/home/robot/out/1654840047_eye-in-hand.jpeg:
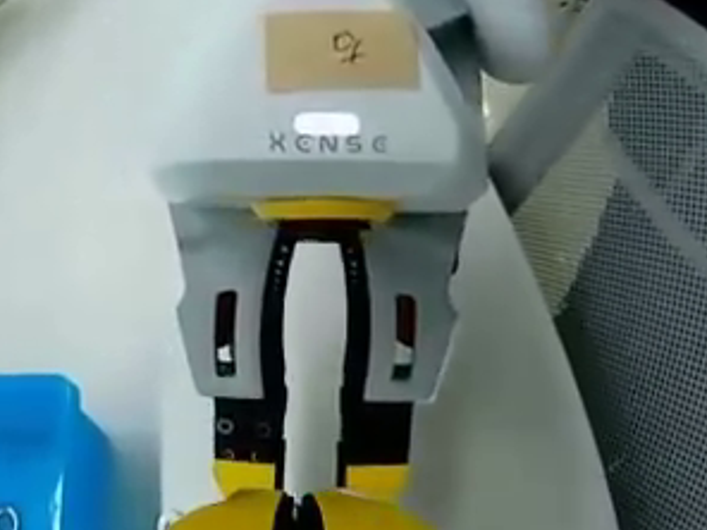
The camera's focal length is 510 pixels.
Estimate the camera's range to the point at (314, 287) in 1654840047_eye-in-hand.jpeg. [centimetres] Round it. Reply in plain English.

27 cm from the camera.

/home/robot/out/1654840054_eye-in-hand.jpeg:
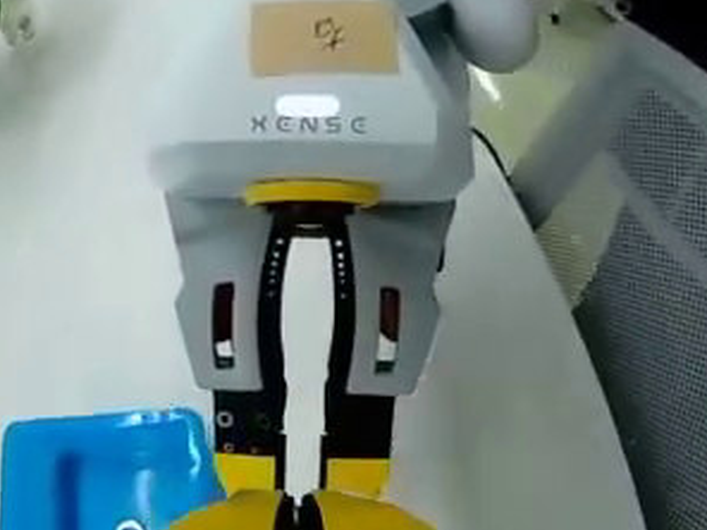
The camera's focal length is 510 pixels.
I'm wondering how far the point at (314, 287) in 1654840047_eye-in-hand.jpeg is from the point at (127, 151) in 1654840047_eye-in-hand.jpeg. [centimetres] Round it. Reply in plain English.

That's roughly 18 cm.

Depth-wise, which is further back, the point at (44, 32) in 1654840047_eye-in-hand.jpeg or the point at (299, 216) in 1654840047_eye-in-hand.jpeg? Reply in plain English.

The point at (44, 32) in 1654840047_eye-in-hand.jpeg sits farther back.

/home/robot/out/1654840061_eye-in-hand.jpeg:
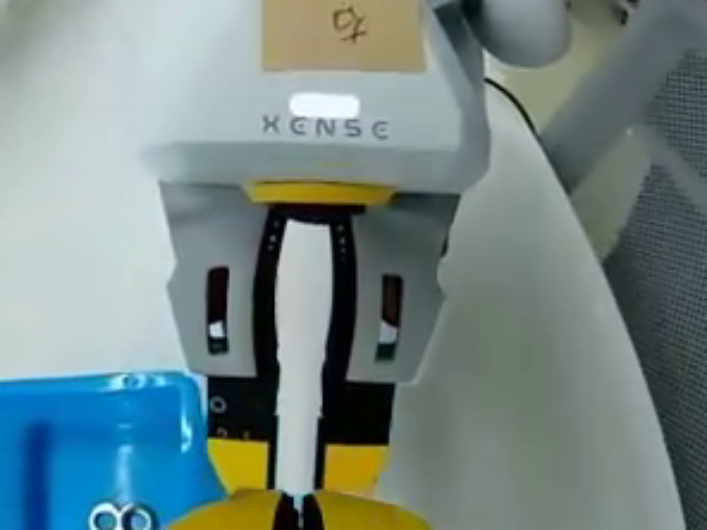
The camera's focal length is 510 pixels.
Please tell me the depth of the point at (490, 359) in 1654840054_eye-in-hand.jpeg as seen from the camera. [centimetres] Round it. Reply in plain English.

I'd estimate 31 cm.

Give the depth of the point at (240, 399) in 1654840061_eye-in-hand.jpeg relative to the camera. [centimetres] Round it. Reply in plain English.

The camera is 15 cm from the point at (240, 399) in 1654840061_eye-in-hand.jpeg.

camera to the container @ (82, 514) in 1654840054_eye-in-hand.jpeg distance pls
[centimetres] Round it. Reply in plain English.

It's 24 cm away.

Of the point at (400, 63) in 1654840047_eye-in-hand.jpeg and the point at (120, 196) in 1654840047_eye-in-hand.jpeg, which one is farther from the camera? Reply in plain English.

The point at (120, 196) in 1654840047_eye-in-hand.jpeg is the farther one.

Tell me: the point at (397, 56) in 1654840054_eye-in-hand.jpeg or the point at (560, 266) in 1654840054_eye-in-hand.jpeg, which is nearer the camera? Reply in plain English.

The closer one is the point at (397, 56) in 1654840054_eye-in-hand.jpeg.

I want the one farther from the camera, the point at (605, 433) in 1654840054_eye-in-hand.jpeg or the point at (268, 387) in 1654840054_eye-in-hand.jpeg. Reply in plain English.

Probably the point at (605, 433) in 1654840054_eye-in-hand.jpeg.

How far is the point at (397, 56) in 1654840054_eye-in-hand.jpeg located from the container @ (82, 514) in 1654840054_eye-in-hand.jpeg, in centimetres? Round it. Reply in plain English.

It's about 30 cm.

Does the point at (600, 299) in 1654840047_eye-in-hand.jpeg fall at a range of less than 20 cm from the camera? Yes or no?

No

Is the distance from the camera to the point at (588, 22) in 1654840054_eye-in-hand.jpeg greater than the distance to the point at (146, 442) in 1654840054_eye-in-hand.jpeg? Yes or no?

Yes

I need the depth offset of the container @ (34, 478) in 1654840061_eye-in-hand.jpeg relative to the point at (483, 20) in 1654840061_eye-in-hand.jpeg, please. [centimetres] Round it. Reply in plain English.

12 cm farther.

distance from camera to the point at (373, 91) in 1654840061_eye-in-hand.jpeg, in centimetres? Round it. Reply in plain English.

The camera is 7 cm from the point at (373, 91) in 1654840061_eye-in-hand.jpeg.

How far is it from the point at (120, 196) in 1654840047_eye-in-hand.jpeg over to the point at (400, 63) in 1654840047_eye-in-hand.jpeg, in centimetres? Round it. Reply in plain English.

Somewhere around 28 cm.

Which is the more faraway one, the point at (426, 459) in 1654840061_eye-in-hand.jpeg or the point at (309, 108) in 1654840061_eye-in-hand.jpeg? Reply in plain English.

The point at (426, 459) in 1654840061_eye-in-hand.jpeg sits farther back.

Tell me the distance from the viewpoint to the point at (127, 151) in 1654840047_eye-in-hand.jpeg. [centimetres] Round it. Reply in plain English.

Around 34 cm.

